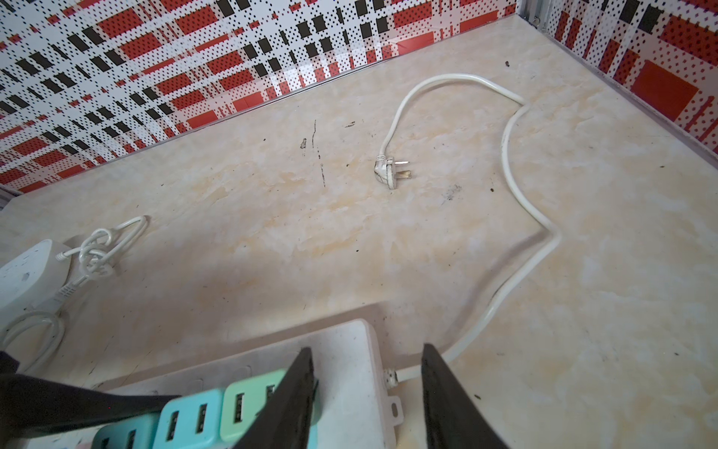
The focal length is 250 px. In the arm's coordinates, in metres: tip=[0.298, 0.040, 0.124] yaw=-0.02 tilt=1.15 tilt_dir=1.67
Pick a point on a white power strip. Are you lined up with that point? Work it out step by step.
White power strip: pixel (357, 421)
Spot straight below the gripper: (403, 397)
Offset right in the picture ≈ -0.026 m
Offset up in the picture ≈ -0.015 m
Picture right, in the arm's axes = (cos(yaw), sin(yaw)) = (cos(-0.02), sin(-0.02)) = (1.000, -0.020)
Picture up, in the arm's axes = (-sin(yaw), cos(yaw)) = (0.020, 1.000)
Move = offset right * picture right + offset up * picture up = -0.026 * (1.000, -0.020) + (-0.015) * (0.020, 1.000) = (-0.026, -0.014) m
New position = tip + move = (0.298, 0.040) + (-0.026, -0.014) = (0.272, 0.026) m
Length of the move = sqrt((-0.026)^2 + (-0.014)^2) = 0.030 m
Lined up (within 0.02 m)? 0.030 >= 0.02, so no
